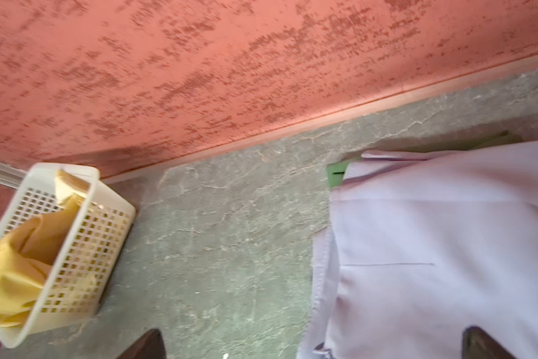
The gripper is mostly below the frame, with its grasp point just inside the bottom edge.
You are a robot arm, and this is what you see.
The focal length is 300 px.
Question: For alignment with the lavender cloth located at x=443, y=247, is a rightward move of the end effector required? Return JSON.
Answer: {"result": true}

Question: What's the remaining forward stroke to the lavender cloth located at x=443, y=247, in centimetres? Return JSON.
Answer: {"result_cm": 13}

